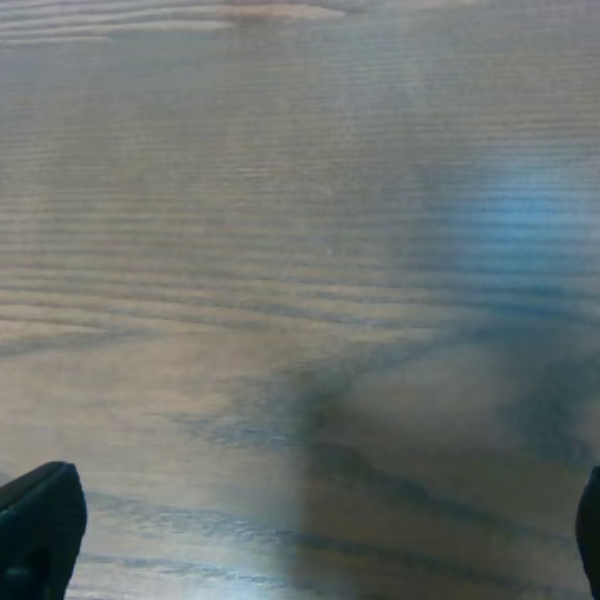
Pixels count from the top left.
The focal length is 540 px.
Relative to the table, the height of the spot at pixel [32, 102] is 0.0 in.
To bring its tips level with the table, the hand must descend 3.9 in.
